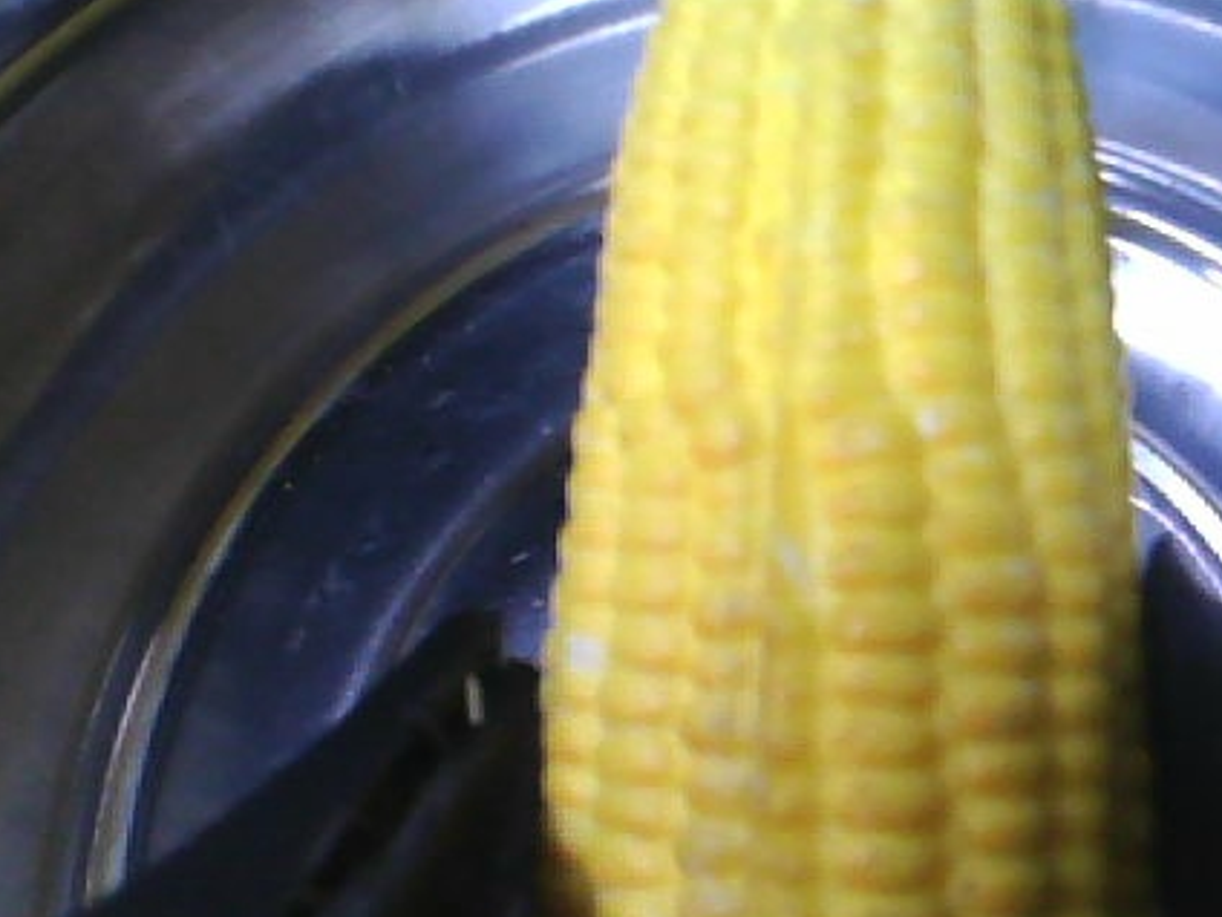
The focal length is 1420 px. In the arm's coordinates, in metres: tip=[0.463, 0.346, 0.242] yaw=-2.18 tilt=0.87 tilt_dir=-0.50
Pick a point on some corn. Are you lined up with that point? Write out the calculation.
Corn: pixel (848, 759)
Spot straight below the gripper: (834, 705)
Gap right in the picture ~ 0.005 m
Gap up in the picture ~ -0.010 m
Picture right, in the arm's axes = (cos(yaw), sin(yaw)) = (cos(-2.18), sin(-2.18)) = (-0.572, -0.820)
Picture up, in the arm's axes = (-sin(yaw), cos(yaw)) = (0.820, -0.572)
Move = gap right * picture right + gap up * picture up = 0.005 * (-0.572, -0.820) + (-0.010) * (0.820, -0.572) = (-0.011, 0.002) m
Goal = tip + move = (0.463, 0.346) + (-0.011, 0.002) = (0.452, 0.348) m
Length of the move = sqrt((-0.011)**2 + 0.002**2) = 0.011 m
Lined up (within 0.02 m)? 0.011 < 0.02, so yes
